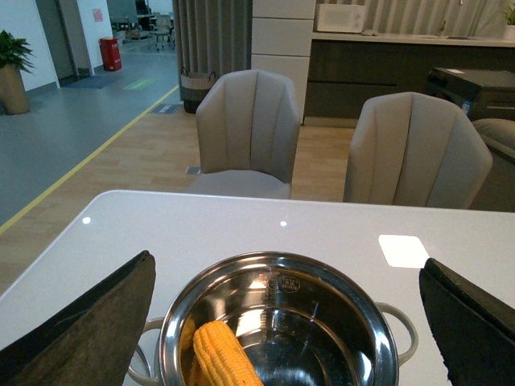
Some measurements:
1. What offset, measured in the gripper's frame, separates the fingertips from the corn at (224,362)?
left 42mm, down 238mm and forward 121mm
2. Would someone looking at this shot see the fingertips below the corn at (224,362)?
no
